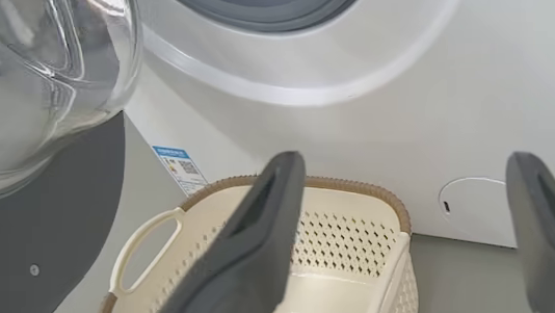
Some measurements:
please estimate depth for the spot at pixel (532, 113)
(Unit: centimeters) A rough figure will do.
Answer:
It's about 38 centimeters away.
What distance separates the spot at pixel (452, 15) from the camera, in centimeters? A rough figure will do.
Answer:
Around 35 centimeters.
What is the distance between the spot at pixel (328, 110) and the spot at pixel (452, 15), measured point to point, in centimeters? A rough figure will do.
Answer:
I get 18 centimeters.
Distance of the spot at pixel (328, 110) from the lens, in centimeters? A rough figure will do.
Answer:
Maybe 51 centimeters.
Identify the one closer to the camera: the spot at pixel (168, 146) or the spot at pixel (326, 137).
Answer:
The spot at pixel (326, 137) sits closer.
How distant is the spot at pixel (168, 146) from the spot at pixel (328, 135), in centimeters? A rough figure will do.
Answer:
About 27 centimeters, straight-line.
